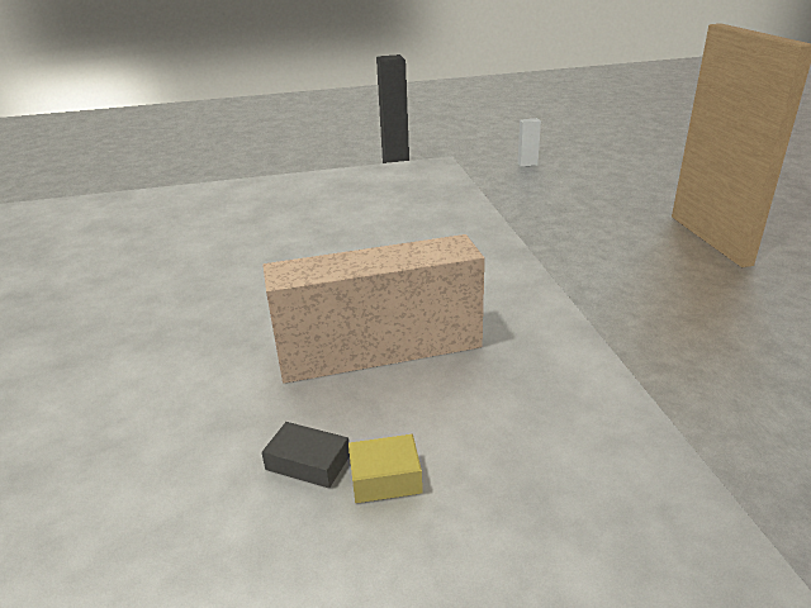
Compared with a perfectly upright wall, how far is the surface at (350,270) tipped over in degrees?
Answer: 89
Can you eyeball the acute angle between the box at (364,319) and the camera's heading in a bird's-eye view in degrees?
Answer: 77
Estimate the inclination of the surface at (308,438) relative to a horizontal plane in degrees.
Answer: 0
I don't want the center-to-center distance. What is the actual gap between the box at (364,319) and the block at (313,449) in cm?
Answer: 6.9
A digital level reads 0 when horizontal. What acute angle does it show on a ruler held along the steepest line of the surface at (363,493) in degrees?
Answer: 90
